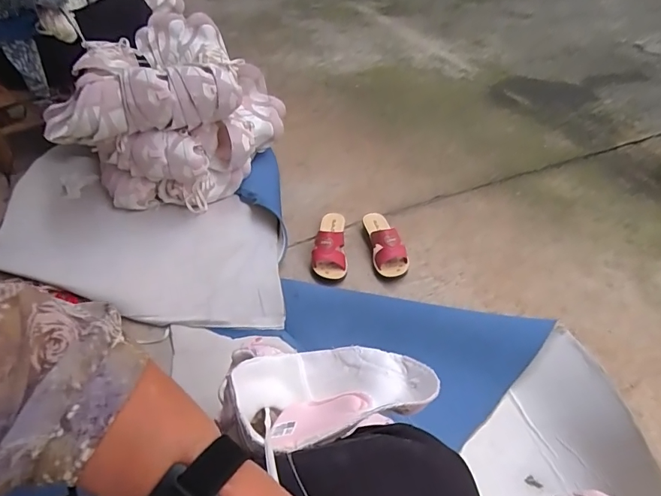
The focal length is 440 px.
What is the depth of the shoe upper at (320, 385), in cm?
46.9
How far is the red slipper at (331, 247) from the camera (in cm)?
111.5
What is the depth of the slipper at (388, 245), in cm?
111.8
